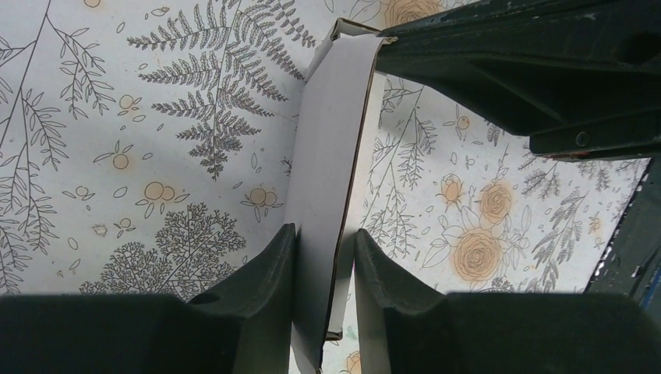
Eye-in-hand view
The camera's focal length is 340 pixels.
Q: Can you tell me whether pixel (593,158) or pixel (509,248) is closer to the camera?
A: pixel (593,158)
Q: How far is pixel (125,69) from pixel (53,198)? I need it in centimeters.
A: roughly 8.2 cm
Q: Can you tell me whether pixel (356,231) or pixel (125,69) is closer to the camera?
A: pixel (356,231)
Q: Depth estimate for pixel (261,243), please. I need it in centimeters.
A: roughly 21.3 cm
